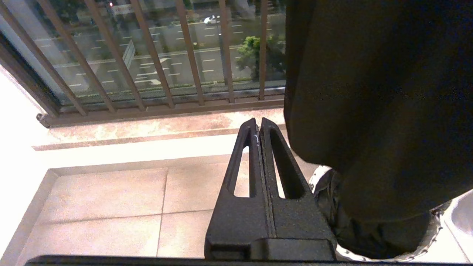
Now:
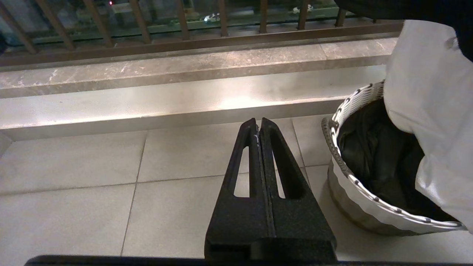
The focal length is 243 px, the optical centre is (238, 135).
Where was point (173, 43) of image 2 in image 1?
[192, 107]
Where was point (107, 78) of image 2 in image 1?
[141, 135]
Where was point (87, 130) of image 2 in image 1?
[118, 168]
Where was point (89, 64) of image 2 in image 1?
[126, 121]
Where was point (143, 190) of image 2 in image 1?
[167, 220]
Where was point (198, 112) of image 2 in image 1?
[210, 155]
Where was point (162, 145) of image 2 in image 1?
[180, 181]
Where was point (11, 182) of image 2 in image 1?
[62, 212]
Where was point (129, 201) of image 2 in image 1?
[157, 229]
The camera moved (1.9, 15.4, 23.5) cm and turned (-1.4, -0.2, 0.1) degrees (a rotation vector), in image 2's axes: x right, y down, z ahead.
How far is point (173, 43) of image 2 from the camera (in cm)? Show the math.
In image 1: (192, 107)
Lens distortion: small
Corrected for the turn = (192, 107) rotated by (1.4, 0.2, -0.1) degrees = (193, 101)
Shift in y = 101 - 43 = 58 px
Pixels from centre = 101 - 135 = -34 px
Depth = (focal length · move down - pixels from centre · move ahead) / shift = (243 · 15.4 - (-34) · 23.5) / 58 = (3742.2 - (-799)) / 58 = 4541.2 / 58 = 78.3 cm
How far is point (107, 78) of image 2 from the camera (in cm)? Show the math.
In image 1: (141, 135)
Lens distortion: small
Corrected for the turn = (141, 135) rotated by (1.4, 0.2, -0.1) degrees = (142, 129)
Shift in y = 129 - 78 = 51 px
Pixels from centre = 129 - 135 = -6 px
Depth = (focal length · move down - pixels from centre · move ahead) / shift = (243 · 15.4 - (-6) · 23.5) / 51 = (3742.2 - (-141)) / 51 = 3883.2 / 51 = 76.1 cm
